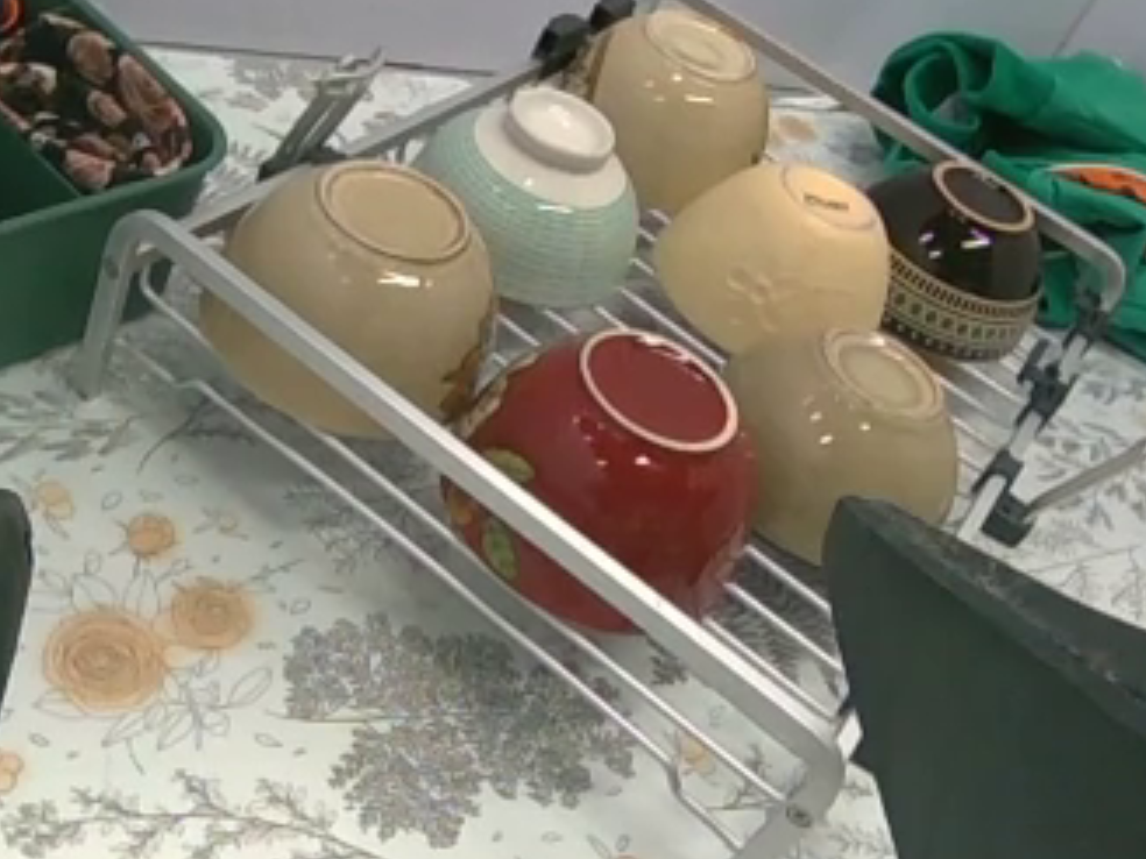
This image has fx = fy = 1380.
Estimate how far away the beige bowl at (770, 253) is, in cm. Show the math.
Actual span: about 9.9 cm
Edges: (659, 274), (882, 233)
Span in the image = sqrt((882 - 659)^2 + (274 - 233)^2) = 227 px
Distance from the camera = focal length * actual span / span in the image = 1380 * 9.9 / 227 = 60.2 cm
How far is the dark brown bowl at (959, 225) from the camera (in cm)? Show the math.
Actual span: about 9.7 cm
Edges: (948, 161), (970, 356)
Span in the image = sqrt((970 - 948)^2 + (356 - 161)^2) = 196 px
Distance from the camera = focal length * actual span / span in the image = 1380 * 9.7 / 196 = 68.3 cm
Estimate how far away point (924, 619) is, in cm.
12.2
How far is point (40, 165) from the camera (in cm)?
51.8
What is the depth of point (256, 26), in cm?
76.4
